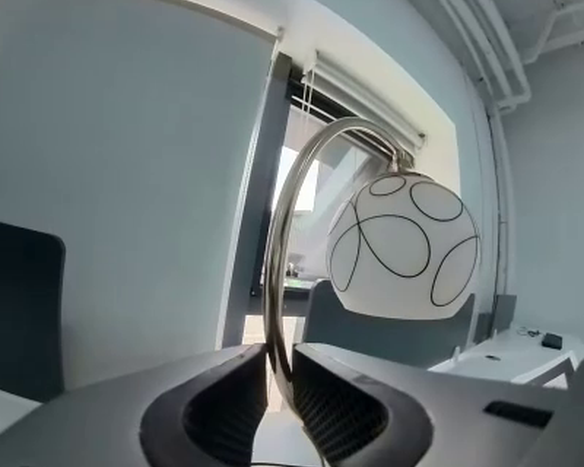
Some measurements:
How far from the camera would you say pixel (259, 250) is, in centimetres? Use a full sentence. The depth of pixel (259, 250) is 59.5 cm.
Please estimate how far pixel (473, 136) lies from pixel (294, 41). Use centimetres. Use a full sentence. Going straight from pixel (473, 136) to pixel (294, 41) covers 120.2 cm.
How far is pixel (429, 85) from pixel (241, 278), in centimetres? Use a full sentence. The vector from pixel (429, 85) to pixel (241, 278) has a length of 103.9 cm.
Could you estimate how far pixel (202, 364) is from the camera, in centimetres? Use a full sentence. The depth of pixel (202, 364) is 7.7 cm.
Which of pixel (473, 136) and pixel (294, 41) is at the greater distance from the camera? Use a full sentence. Ranking pixel (473, 136) and pixel (294, 41) by depth, the farther comes out as pixel (473, 136).
